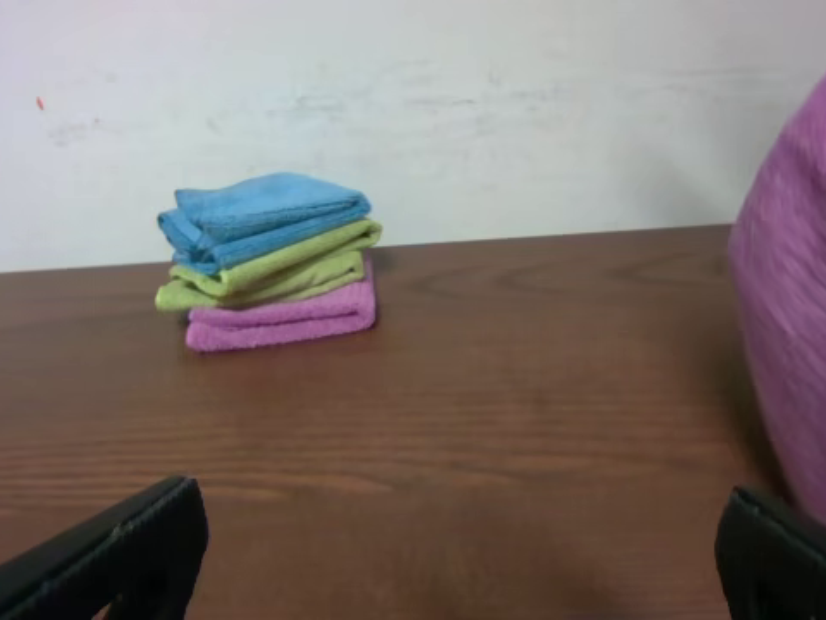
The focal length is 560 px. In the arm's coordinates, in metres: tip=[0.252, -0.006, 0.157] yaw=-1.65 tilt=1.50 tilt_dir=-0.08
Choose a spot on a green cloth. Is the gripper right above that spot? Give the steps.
Green cloth: pixel (317, 266)
Spot straight below the gripper: below the image
Error right in the image ≈ -0.129 m
Error up in the image ≈ 0.372 m
Image right, in the arm's axes = (cos(yaw), sin(yaw)) = (cos(-1.65), sin(-1.65)) = (-0.079, -0.997)
Image up, in the arm's axes = (-sin(yaw), cos(yaw)) = (0.997, -0.079)
Move = error right × image right + error up × image up = -0.129 × (-0.079, -0.997) + 0.372 × (0.997, -0.079) = (0.381, 0.099) m
Goal = tip + move = (0.252, -0.006) + (0.381, 0.099) = (0.633, 0.093) m
Length of the move = √(0.381² + 0.099²) = 0.394 m
Lined up (within 0.02 m)? 0.394 ≥ 0.02, so no
